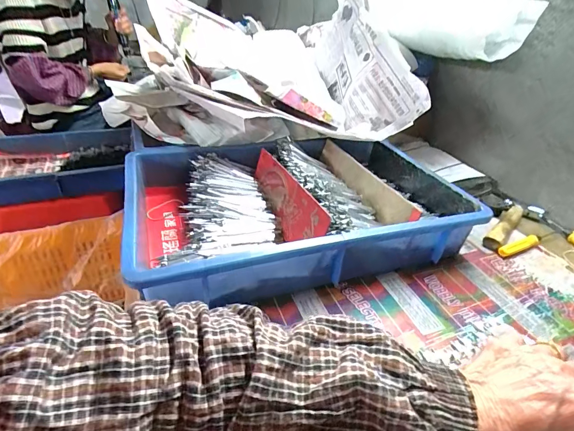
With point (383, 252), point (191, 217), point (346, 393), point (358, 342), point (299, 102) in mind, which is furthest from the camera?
point (299, 102)

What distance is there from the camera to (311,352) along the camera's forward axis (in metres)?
0.227

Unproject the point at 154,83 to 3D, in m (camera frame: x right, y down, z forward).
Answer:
(-0.249, -0.249, 0.659)

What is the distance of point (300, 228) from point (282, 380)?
0.255 m

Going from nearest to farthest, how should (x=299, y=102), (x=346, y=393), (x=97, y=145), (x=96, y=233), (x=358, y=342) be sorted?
(x=346, y=393) < (x=358, y=342) < (x=299, y=102) < (x=96, y=233) < (x=97, y=145)

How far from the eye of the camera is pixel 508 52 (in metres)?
0.554

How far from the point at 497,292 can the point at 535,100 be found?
1.122 ft

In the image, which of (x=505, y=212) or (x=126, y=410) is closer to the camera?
(x=126, y=410)

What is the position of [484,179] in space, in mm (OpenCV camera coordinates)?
(356, -65, 631)

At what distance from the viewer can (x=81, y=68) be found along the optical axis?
1182 millimetres

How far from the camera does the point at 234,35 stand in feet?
2.463

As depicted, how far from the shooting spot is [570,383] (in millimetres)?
212

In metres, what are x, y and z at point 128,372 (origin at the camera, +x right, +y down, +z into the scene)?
(-0.084, 0.084, 0.186)

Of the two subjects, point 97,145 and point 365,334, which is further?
point 97,145

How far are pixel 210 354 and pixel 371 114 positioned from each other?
490mm

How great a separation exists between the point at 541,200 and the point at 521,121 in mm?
136

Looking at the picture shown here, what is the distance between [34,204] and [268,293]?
0.724m

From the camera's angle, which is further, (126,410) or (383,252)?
(383,252)

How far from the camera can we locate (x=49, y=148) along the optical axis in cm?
104.2

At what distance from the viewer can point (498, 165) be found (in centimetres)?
65.3

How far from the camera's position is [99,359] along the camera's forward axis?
18.9 centimetres

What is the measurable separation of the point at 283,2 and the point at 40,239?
106.9 cm

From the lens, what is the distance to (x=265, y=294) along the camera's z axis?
1.314ft
